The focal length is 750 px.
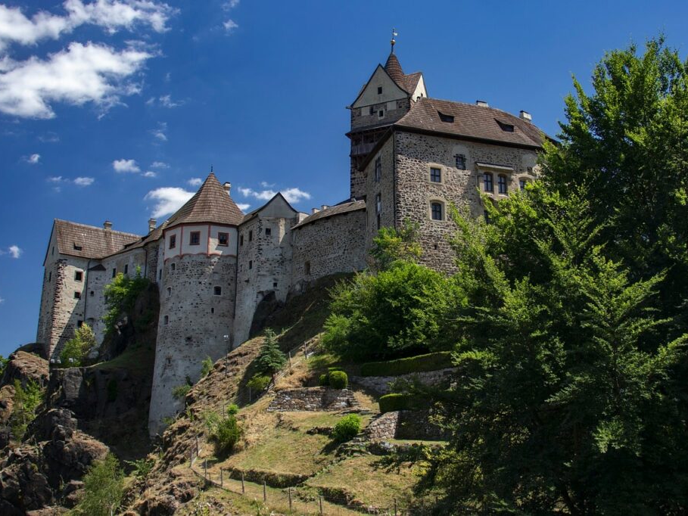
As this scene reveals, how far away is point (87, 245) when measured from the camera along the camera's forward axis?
72.3 meters

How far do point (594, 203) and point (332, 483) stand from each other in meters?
11.9

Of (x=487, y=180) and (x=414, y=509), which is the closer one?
(x=414, y=509)

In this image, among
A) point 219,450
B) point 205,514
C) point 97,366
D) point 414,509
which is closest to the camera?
point 414,509

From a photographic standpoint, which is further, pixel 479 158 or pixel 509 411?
pixel 479 158

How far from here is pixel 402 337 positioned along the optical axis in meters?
33.9

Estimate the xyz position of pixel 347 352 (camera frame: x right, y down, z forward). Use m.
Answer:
(0.14, 4.46, 35.53)

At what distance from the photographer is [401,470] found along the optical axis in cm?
2387

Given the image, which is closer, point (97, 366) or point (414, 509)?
point (414, 509)

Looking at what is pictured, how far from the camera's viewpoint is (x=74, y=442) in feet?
162

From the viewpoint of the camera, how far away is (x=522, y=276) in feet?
67.7

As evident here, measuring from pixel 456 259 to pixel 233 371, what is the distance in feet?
79.7

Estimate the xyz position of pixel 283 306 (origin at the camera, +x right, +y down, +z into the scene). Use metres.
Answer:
(-4.11, 3.31, 50.92)

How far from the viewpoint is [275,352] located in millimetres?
39675

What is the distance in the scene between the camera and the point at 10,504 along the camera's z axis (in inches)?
1856

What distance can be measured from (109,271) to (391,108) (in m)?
30.7

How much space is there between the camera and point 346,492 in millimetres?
23047

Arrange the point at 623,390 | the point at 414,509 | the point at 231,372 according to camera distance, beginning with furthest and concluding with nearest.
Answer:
1. the point at 231,372
2. the point at 414,509
3. the point at 623,390

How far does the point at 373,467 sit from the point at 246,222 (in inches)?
1277

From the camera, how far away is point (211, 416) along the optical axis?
113 ft

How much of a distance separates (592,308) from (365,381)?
17874 mm

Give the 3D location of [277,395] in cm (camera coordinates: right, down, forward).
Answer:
(-312, 643, 3511)

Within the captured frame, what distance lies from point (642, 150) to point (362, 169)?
3157 cm
